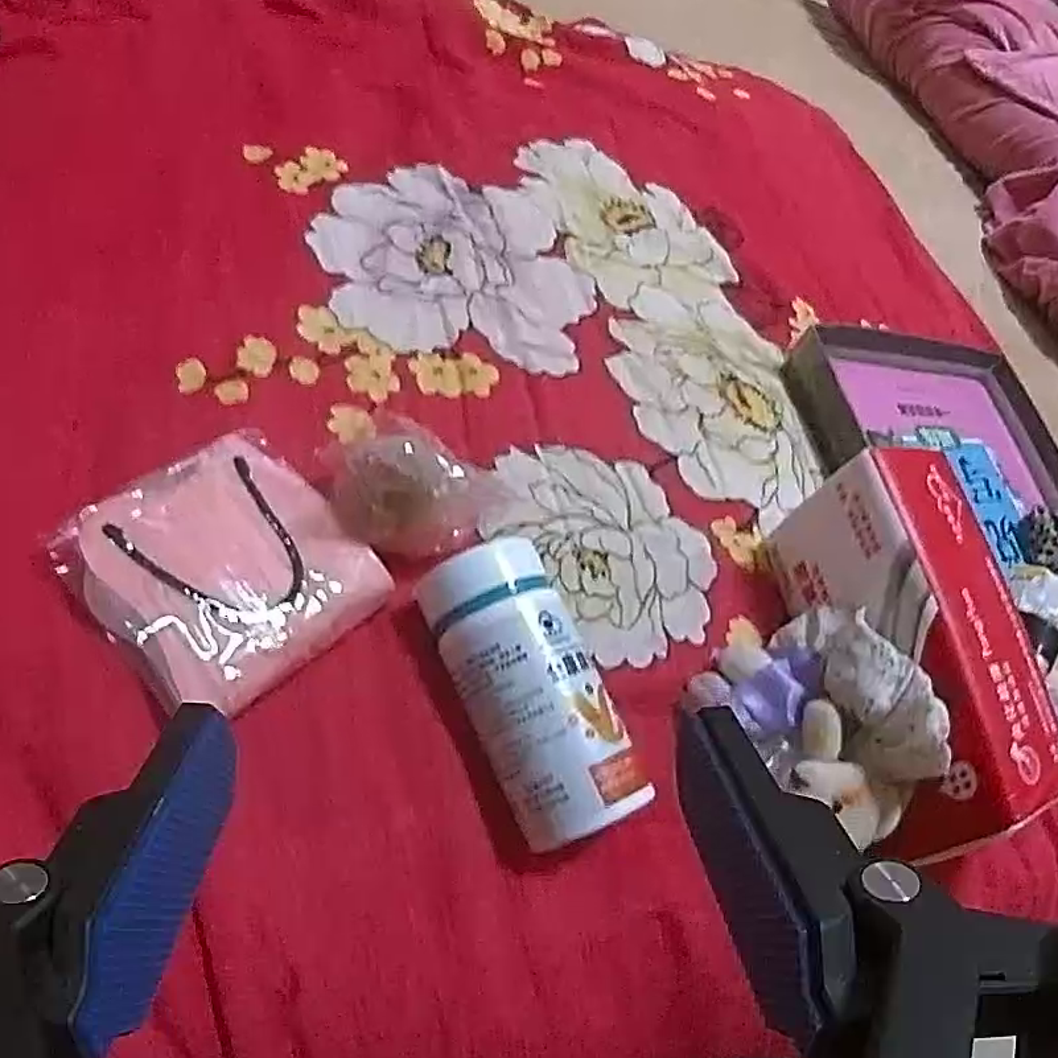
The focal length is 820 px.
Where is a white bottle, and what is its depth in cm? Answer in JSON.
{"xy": [547, 724], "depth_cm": 26.9}
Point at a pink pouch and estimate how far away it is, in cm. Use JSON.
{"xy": [217, 563], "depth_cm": 27.9}
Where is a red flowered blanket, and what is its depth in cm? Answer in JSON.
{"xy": [99, 218], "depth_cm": 38.1}
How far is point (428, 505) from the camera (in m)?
0.30
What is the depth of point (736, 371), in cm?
46.4
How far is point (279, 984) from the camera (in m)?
0.23
